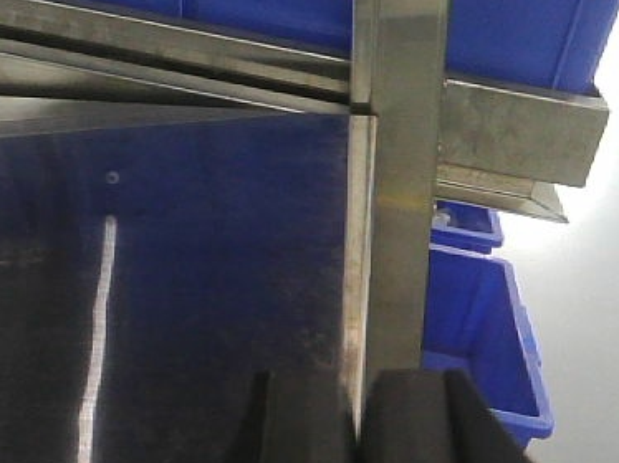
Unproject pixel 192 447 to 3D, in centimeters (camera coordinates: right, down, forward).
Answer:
(-4.1, 7.6, 29.6)

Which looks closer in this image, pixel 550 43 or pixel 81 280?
pixel 81 280

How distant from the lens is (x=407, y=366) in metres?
0.609

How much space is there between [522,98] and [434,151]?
80 mm

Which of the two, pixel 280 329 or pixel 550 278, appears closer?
pixel 280 329

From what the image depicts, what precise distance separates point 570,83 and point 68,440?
0.463 metres

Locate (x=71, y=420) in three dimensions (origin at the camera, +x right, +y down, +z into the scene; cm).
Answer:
(-8.6, 6.9, 30.8)

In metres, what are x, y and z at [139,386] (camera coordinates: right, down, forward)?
(-0.065, 0.060, 0.324)

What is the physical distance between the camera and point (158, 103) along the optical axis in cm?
61.0

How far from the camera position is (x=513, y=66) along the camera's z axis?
615 millimetres

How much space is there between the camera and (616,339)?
5.025ft

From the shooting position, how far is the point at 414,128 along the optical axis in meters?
0.577

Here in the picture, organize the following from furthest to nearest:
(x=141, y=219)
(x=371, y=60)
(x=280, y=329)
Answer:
(x=371, y=60) → (x=141, y=219) → (x=280, y=329)

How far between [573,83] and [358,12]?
183mm

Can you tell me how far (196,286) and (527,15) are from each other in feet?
1.171

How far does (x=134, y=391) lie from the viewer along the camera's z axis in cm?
32.2

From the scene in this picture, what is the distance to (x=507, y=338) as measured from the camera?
1.180 metres

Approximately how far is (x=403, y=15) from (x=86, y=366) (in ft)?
1.067

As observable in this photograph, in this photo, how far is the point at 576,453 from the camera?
1333mm

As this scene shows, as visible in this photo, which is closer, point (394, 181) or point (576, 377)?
point (394, 181)

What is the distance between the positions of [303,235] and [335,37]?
0.253 meters

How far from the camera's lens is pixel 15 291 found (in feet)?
1.261

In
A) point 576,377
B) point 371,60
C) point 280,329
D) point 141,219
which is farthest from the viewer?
point 576,377
